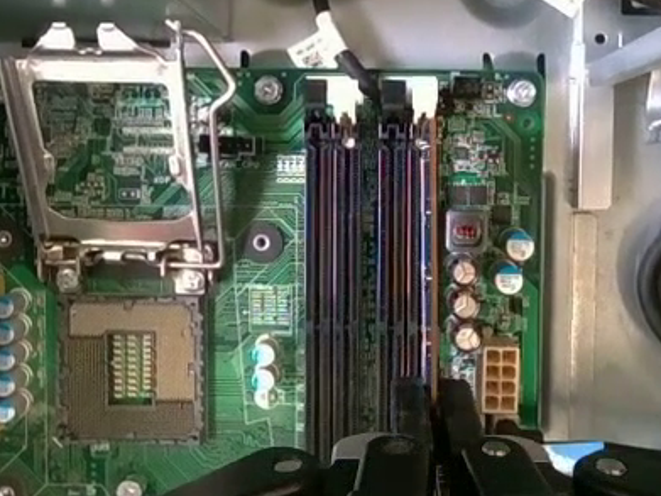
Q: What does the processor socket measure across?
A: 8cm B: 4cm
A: B
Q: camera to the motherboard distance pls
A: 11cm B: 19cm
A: B
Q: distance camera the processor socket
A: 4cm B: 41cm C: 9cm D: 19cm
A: D
